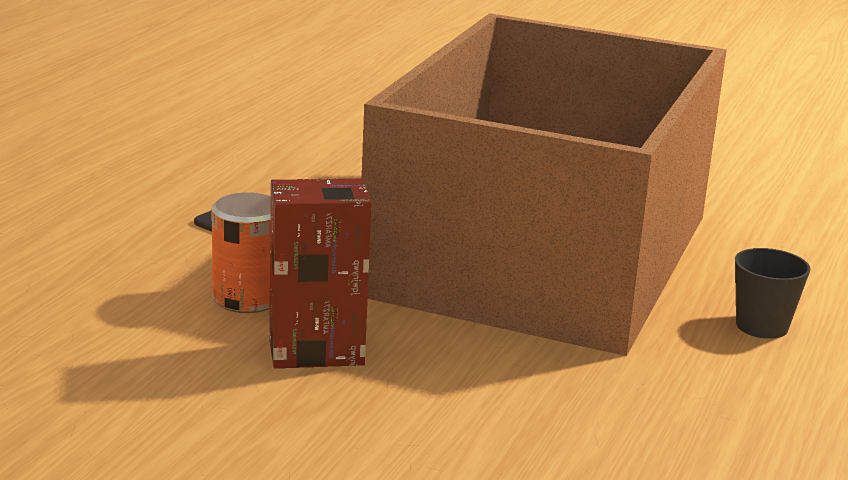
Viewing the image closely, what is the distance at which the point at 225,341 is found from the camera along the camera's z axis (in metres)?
1.472

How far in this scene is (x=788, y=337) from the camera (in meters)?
1.544

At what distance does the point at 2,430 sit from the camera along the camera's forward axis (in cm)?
130.0

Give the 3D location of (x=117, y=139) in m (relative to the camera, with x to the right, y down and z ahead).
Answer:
(-0.416, -0.136, 1.975)

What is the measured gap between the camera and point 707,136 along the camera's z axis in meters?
1.730

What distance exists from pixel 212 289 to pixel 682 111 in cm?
52.9

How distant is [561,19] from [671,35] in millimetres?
202

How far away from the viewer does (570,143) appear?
4.670ft

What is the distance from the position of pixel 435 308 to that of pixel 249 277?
200mm

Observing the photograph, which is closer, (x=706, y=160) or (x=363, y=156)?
(x=363, y=156)

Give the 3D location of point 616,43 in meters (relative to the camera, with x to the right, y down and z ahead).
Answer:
(0.234, -0.239, 1.773)

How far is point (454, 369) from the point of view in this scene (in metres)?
1.444

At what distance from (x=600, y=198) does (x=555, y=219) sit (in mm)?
53

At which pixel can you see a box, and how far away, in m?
(319, 272), 1.390 m

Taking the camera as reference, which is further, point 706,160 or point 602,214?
point 706,160

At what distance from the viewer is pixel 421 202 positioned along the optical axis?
1.508 meters

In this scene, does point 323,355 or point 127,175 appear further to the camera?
point 127,175

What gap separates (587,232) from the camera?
4.764 feet
